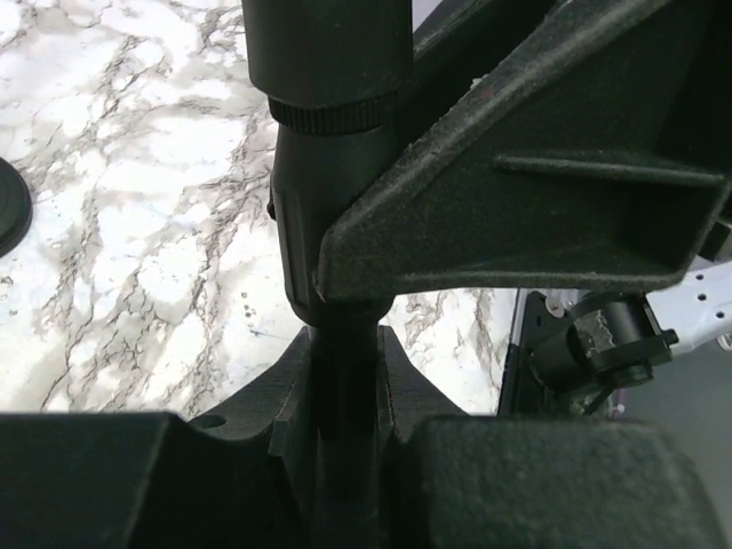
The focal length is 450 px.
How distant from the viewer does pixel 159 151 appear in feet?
1.379

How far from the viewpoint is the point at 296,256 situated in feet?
0.278

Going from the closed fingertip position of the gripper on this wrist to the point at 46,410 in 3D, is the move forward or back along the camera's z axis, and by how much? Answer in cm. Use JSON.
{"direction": "forward", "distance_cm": 14.1}

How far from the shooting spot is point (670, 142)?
88mm

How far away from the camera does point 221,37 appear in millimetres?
533

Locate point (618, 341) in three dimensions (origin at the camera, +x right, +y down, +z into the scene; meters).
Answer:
(0.219, 0.054, 0.392)

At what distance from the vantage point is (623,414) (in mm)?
535

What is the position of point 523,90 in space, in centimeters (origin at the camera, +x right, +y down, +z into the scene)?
(2.5, -3.0, 7.1)

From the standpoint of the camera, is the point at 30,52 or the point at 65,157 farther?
the point at 30,52

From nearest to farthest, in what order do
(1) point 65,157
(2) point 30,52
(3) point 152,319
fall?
1. (3) point 152,319
2. (1) point 65,157
3. (2) point 30,52

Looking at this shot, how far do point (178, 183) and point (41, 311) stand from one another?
0.160m

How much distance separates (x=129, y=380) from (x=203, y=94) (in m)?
0.315

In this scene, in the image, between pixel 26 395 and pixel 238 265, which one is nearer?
pixel 26 395

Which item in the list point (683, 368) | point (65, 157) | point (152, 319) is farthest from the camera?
point (683, 368)

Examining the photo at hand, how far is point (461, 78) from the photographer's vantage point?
0.108 m

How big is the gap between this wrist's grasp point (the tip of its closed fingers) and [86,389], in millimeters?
252

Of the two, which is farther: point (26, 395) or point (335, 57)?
point (26, 395)

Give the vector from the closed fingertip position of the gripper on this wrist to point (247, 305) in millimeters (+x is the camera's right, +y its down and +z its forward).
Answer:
(-99, 4, 239)

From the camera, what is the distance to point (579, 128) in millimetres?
80

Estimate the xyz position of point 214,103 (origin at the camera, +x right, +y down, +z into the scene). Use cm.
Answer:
(-16.7, -19.0, 47.9)

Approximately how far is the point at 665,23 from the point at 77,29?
0.546m

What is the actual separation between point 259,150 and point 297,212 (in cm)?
43.0

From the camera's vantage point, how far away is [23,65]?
0.399m

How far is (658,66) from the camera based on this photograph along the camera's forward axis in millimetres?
78

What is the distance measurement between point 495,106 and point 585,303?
40.2cm

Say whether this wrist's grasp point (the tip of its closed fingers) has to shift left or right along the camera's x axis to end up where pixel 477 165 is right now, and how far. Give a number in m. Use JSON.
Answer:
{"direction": "right", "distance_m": 0.025}

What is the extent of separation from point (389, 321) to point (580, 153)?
36.9cm
